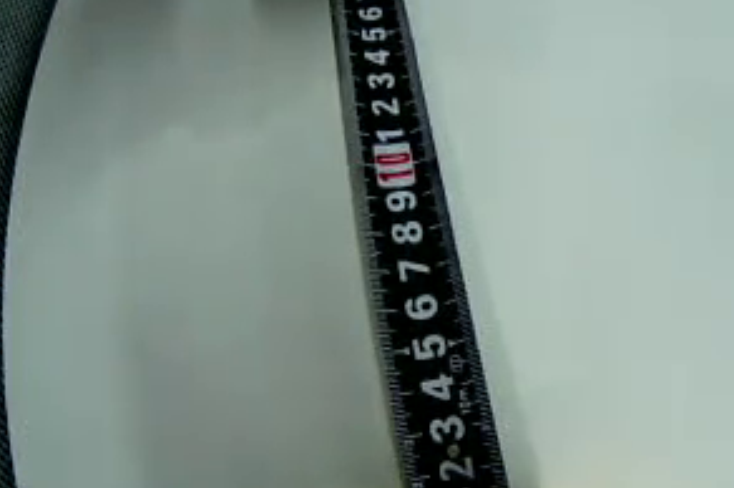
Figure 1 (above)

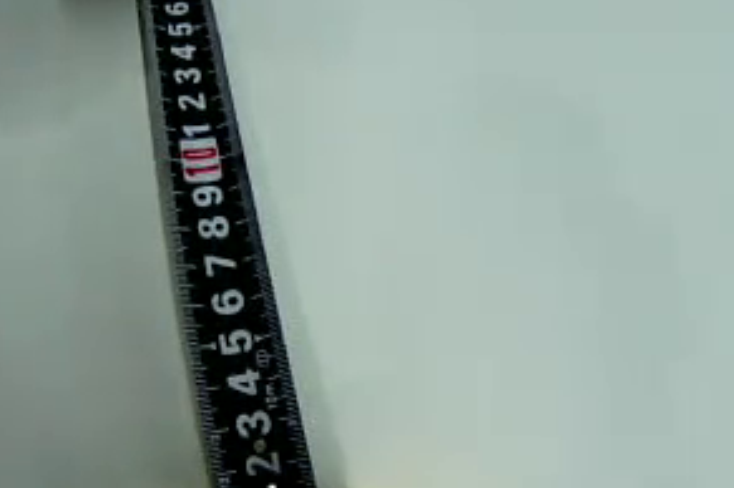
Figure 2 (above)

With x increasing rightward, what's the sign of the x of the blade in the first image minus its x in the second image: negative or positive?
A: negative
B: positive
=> B: positive
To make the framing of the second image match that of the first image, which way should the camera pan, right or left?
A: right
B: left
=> B: left
